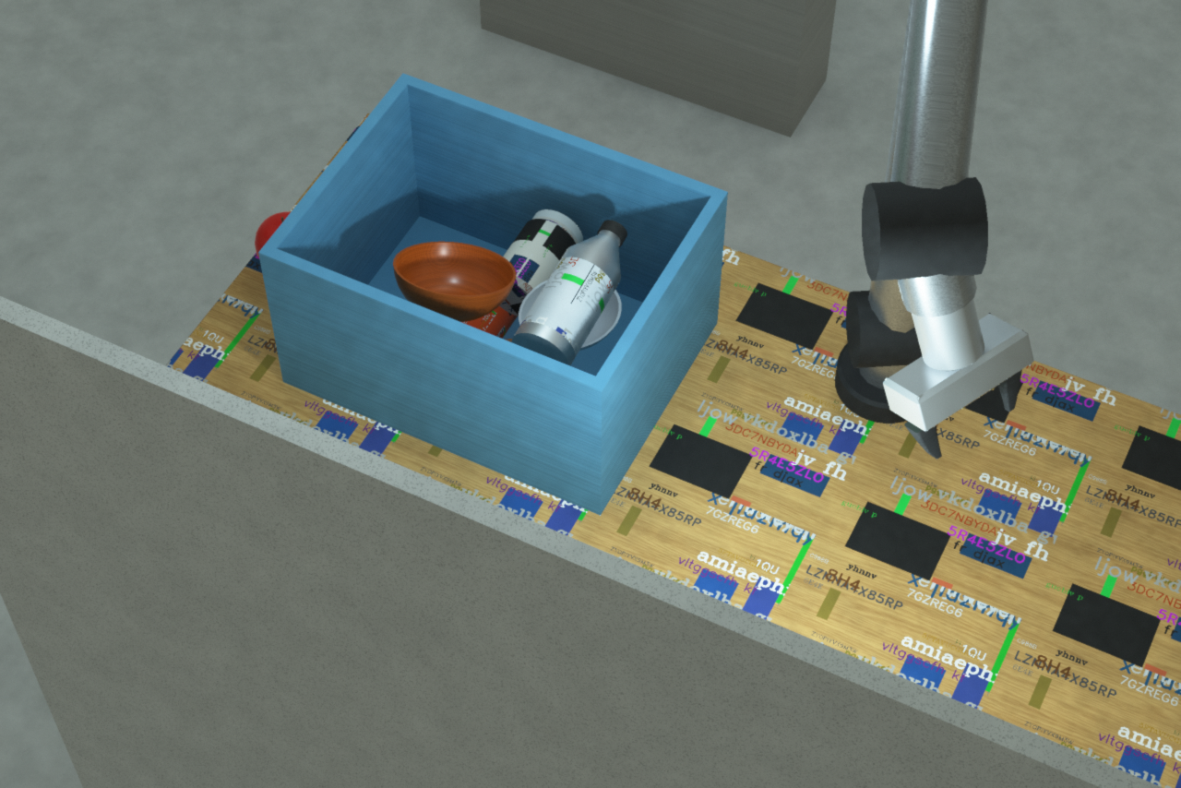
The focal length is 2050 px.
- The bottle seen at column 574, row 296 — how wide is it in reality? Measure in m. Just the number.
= 0.06
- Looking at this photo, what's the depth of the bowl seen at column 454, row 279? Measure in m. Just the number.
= 2.26
